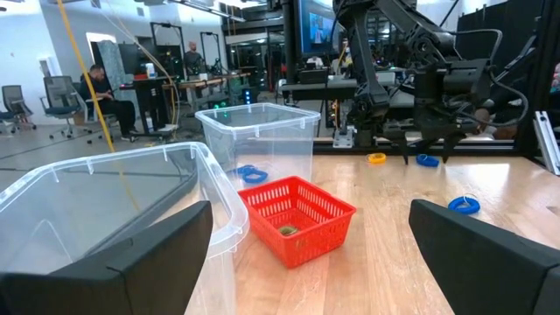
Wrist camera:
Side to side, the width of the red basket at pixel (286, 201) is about 0.12 metres.
